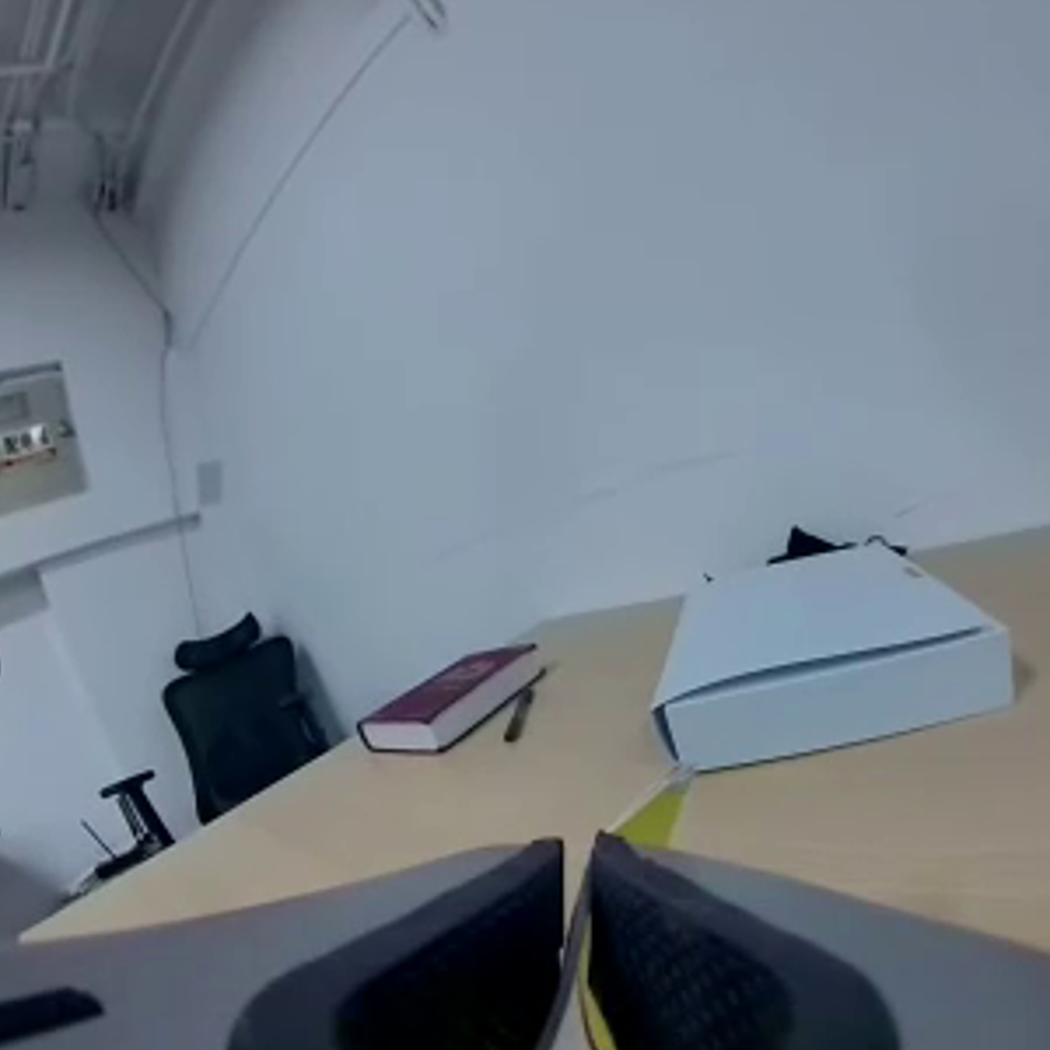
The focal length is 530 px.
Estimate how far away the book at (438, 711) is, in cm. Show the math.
Physical size ≈ 25.3 cm
Edge pixels: (373, 751), (538, 652)
Apparent size = √((538 − 373)² + (751 − 652)²) = 192 px
Depth = focal length × physical size ÷ apparent size = 530 × 25.3 ÷ 192 = 69.8 cm
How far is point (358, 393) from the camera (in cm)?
120.3
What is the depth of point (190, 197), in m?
1.421
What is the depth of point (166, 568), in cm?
173.5
